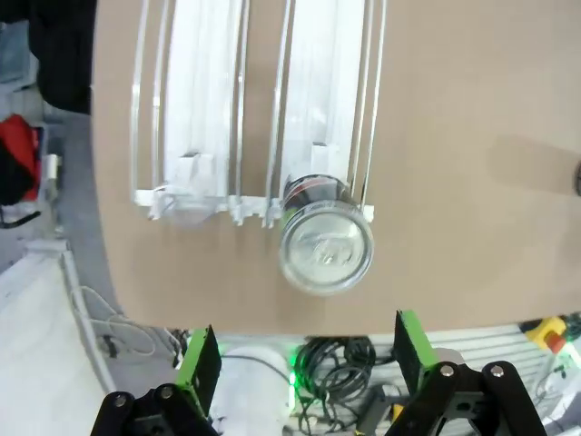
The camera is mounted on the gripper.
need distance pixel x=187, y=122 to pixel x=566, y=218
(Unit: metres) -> 0.483 m.
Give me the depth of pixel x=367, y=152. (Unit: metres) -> 0.315 m.
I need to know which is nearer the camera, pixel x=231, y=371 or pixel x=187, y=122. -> Pixel x=187, y=122.
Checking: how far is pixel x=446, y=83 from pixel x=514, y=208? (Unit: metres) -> 0.172 m.
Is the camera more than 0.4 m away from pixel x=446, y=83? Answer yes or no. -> No.
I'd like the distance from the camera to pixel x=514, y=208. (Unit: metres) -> 0.332 m.
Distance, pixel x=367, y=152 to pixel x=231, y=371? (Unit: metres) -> 0.420 m.
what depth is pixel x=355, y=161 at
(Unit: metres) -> 0.318 m.
